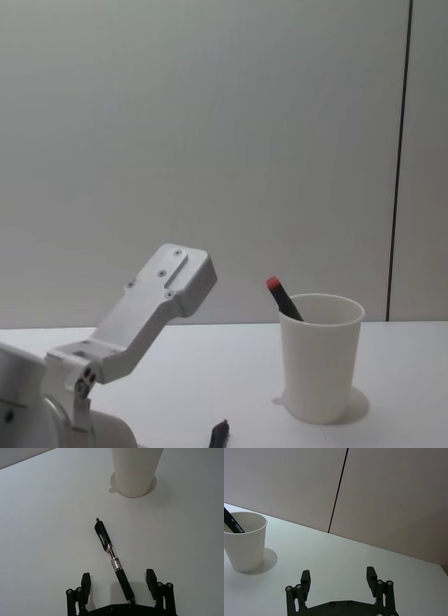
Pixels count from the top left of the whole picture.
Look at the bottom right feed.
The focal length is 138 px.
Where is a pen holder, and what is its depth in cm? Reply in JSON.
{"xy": [245, 543], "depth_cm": 25.3}
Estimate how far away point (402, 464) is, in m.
0.356
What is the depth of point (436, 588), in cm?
40.3
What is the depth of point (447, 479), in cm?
35.0
